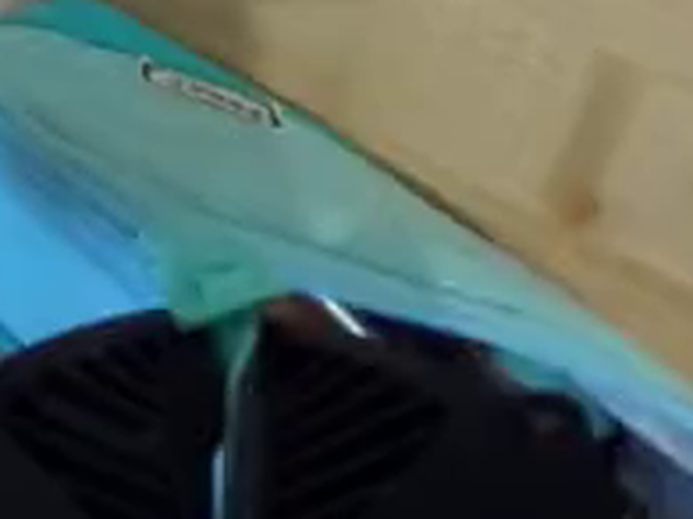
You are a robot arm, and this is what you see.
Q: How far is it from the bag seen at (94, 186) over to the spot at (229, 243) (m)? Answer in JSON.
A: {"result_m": 0.027}
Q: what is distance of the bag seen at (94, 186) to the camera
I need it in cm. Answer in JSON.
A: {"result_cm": 22.0}
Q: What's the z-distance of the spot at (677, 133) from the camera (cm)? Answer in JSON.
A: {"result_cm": 35.8}
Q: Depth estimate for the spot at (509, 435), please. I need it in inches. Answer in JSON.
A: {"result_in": 6.2}
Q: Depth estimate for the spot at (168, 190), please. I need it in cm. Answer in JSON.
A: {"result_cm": 22.1}
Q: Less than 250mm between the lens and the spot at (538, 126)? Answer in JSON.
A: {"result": false}
